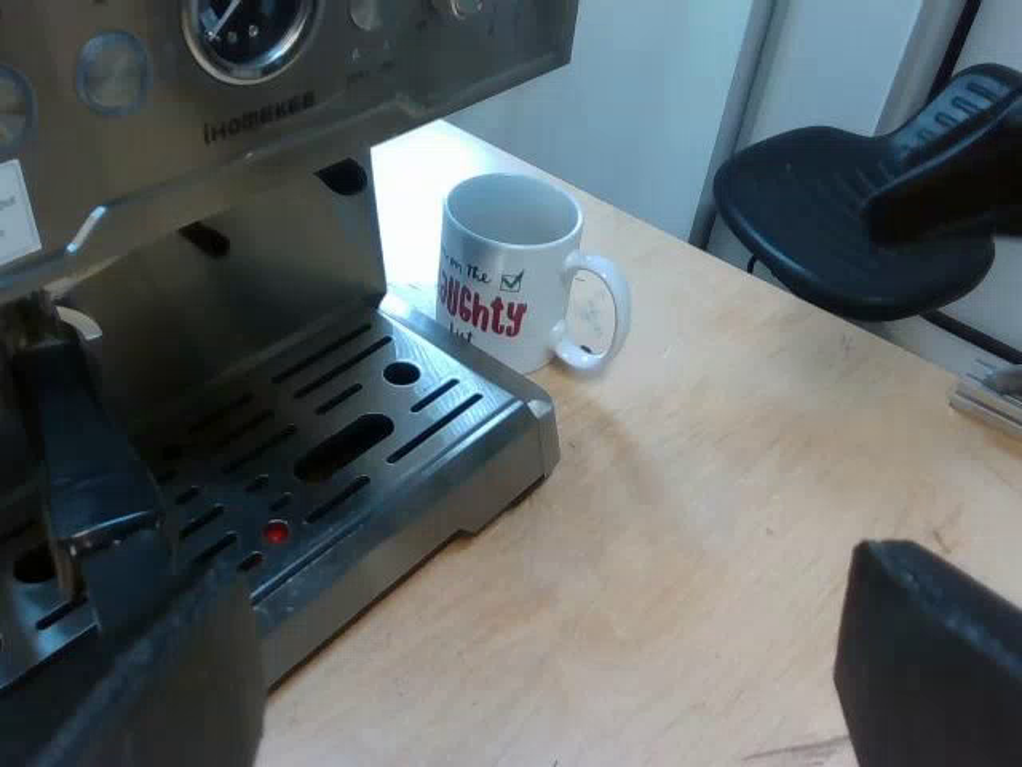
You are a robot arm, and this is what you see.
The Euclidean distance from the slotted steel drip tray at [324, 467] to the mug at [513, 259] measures 16 cm.
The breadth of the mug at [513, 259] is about 10 cm.
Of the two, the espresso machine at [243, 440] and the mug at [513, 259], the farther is the mug.
